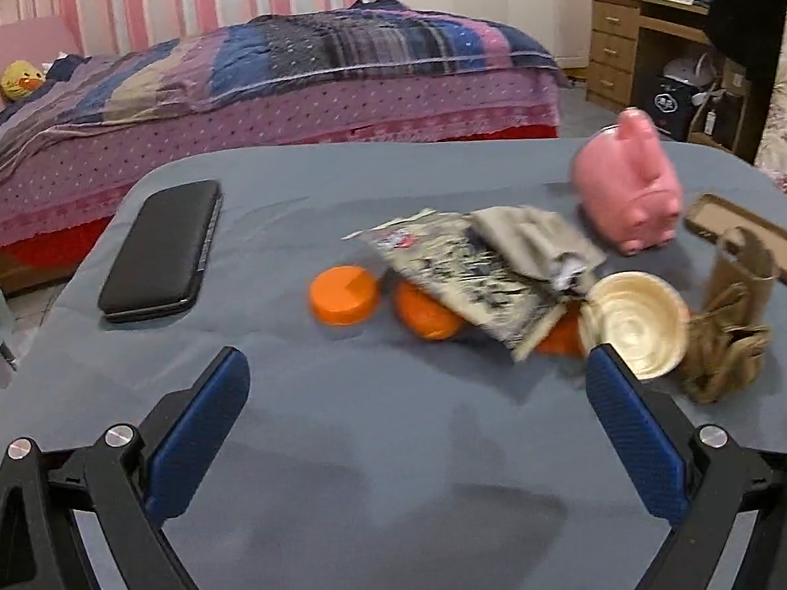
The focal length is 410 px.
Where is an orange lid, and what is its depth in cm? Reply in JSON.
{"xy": [345, 295], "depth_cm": 23.2}
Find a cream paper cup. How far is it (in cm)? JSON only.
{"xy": [635, 325], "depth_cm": 19.6}
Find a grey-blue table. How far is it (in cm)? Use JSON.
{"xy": [382, 465], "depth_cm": 15.7}
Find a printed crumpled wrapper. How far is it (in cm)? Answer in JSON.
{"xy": [469, 279], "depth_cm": 21.8}
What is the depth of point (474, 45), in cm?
109.0
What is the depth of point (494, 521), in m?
0.133
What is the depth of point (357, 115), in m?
1.059
